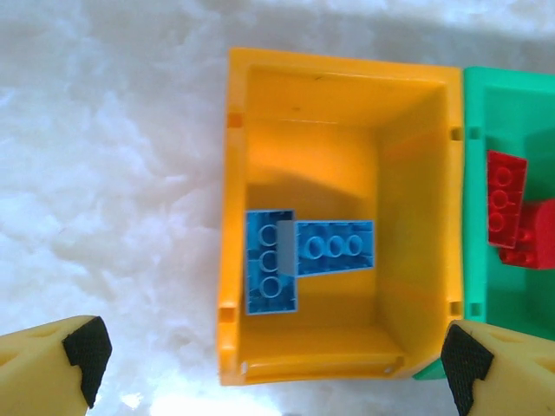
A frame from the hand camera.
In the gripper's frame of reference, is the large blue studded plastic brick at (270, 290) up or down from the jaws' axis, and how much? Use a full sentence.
The up/down move of the end effector in its own frame that lines it up with the large blue studded plastic brick at (270, 290) is 6.5cm down.

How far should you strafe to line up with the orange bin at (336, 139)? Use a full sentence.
I need to move sideways to line up with the orange bin, and the move is 4.3cm right.

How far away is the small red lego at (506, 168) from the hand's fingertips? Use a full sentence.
The gap from the gripper tips to the small red lego at (506, 168) is around 22.3cm.

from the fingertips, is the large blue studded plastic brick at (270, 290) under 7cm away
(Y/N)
N

